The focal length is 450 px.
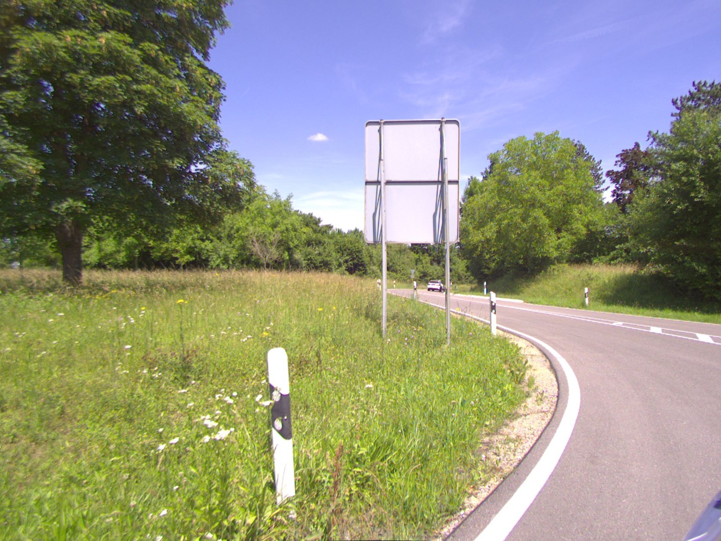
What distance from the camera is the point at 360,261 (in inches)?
2403

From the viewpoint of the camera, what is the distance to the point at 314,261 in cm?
5037

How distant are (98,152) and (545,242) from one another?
2910 centimetres

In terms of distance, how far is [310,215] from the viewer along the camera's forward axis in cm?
6776

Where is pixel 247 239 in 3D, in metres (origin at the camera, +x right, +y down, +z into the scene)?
(-10.74, -2.82, 43.03)

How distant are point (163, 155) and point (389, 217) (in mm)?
6825

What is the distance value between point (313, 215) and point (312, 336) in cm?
6347

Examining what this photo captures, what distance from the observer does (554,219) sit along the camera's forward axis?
3484 centimetres

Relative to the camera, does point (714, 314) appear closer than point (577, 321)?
No

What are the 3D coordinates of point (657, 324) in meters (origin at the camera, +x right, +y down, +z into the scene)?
(8.80, 1.55, 12.90)

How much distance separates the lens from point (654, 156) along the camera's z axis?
4386 centimetres

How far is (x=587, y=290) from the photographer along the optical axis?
26835 mm

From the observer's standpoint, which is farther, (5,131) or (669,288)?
(669,288)

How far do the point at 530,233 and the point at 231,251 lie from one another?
94.7ft

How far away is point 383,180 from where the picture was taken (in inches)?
356

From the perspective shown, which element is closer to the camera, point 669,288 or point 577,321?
point 577,321

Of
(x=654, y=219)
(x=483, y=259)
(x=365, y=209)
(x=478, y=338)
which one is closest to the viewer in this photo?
(x=478, y=338)

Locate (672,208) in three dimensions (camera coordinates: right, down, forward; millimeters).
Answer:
(15097, -2858, 20997)

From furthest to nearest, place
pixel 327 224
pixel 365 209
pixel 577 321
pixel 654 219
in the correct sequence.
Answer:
pixel 327 224 > pixel 654 219 > pixel 577 321 > pixel 365 209

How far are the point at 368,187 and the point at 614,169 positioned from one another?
49.0 m

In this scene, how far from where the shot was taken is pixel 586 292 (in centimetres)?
2222

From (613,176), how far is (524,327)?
44.4m

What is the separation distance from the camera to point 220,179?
14.4 m
